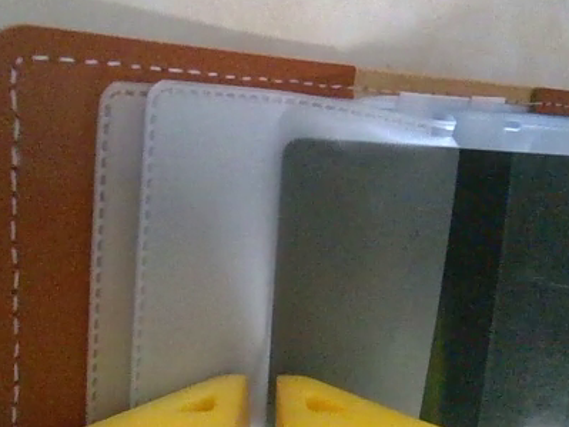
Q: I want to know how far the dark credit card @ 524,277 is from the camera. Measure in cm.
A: 10.4 centimetres
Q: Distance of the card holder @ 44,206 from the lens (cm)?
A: 6.9 centimetres
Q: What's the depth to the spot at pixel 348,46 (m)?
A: 0.098 metres
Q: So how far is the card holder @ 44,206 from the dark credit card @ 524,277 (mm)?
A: 82 millimetres
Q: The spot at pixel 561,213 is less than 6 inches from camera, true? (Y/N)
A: Y
